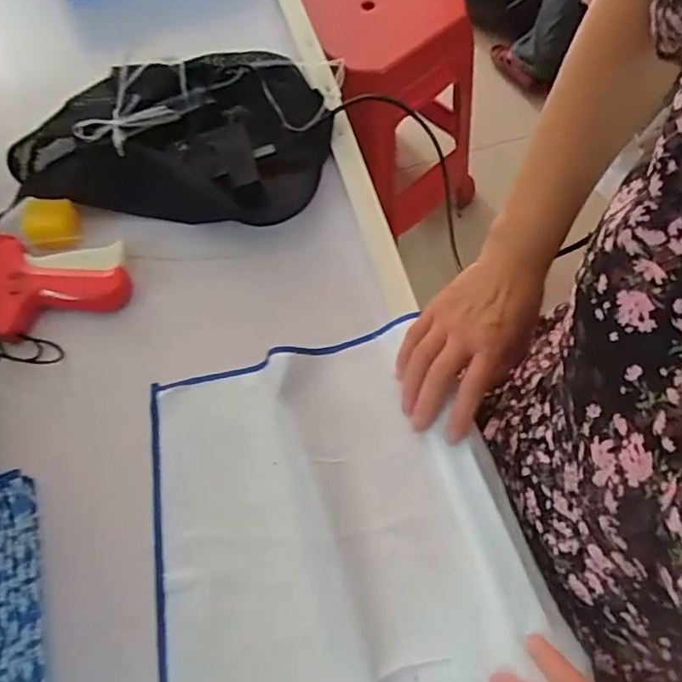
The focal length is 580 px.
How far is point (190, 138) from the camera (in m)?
0.507
